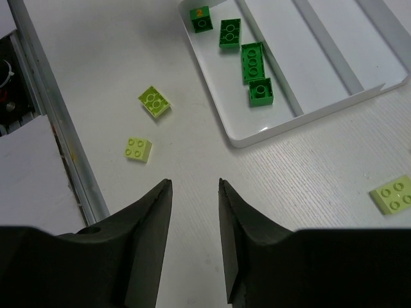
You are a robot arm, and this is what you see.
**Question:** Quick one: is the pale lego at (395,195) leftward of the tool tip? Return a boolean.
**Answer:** false

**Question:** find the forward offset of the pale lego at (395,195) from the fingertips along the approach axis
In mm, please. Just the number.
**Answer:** 69

